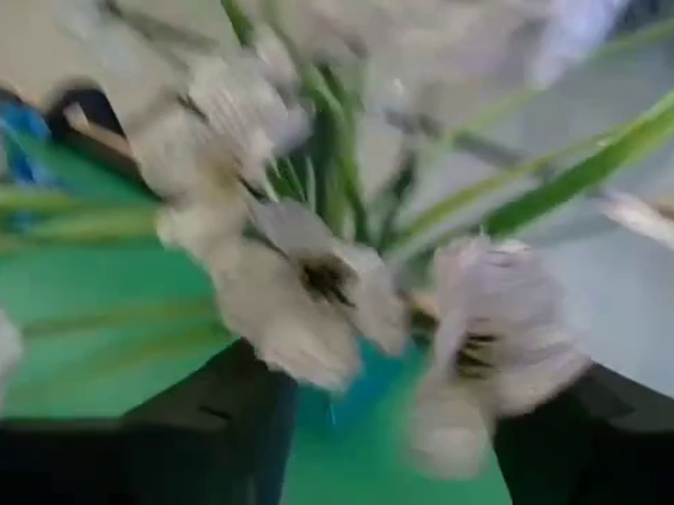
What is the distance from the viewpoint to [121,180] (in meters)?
0.449

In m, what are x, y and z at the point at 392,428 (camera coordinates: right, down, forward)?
(0.037, 0.118, 0.305)

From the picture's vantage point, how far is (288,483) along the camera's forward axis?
286 mm

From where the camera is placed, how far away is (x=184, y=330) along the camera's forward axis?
351 mm

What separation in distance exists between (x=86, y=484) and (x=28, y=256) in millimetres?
437

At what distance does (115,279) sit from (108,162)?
145mm

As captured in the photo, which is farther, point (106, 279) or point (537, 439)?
point (106, 279)

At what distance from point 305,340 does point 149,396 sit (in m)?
0.274

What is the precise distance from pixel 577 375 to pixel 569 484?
17mm

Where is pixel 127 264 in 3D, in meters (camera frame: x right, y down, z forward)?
(-0.179, 0.010, 0.388)

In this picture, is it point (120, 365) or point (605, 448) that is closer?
point (605, 448)

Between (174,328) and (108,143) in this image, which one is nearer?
(174,328)

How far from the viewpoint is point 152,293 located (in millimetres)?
371

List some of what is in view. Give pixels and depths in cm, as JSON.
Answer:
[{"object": "blue vase", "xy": [365, 386], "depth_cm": 32.0}]

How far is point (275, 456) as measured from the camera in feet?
0.265

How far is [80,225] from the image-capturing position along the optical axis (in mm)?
415

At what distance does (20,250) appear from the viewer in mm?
399

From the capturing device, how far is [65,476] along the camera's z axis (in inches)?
1.37
